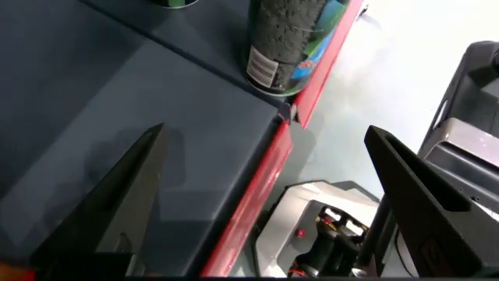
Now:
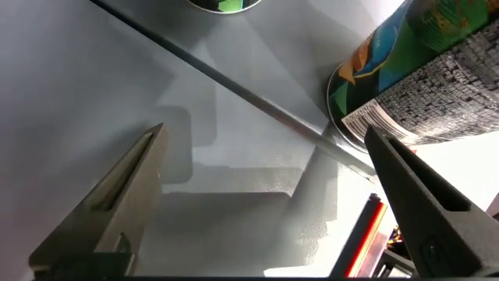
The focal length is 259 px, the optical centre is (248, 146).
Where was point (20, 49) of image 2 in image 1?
[31, 31]
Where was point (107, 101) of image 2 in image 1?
[92, 62]
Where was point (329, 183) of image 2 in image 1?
[247, 111]
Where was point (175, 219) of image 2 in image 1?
[139, 134]
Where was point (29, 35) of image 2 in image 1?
[37, 23]
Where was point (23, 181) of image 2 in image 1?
[31, 111]
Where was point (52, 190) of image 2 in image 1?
[52, 117]
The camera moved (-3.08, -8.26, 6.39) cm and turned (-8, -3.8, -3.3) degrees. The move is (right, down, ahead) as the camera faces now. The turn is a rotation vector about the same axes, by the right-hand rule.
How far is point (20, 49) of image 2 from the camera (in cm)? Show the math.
Same point in image 1: (31, 31)
Lens distortion: small
With the camera's turn undone = (31, 31) rotated by (8, 3.8, 3.3) degrees = (52, -20)
Shift in y = -20 − 49 = -69 px
Pixels from centre = -20 − 146 = -166 px
Depth = (focal length × move down − pixels from centre × move ahead) ÷ shift = (259 × (-8.26) − (-166) × 6.39) ÷ (-69) = (-2139.34 − (-1060.74)) ÷ (-69) = -1078.6 ÷ (-69) = 15.6 cm
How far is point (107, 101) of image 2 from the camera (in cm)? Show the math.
Same point in image 1: (92, 62)
Lens distortion: small
With the camera's turn undone = (92, 62) rotated by (8, 3.8, 3.3) degrees = (112, 15)
Shift in y = 15 − 101 = -86 px
Pixels from centre = 15 − 146 = -131 px
Depth = (focal length × move down − pixels from centre × move ahead) ÷ shift = (259 × (-8.26) − (-131) × 6.39) ÷ (-86) = (-2139.34 − (-837.09)) ÷ (-86) = -1302.25 ÷ (-86) = 15.1 cm
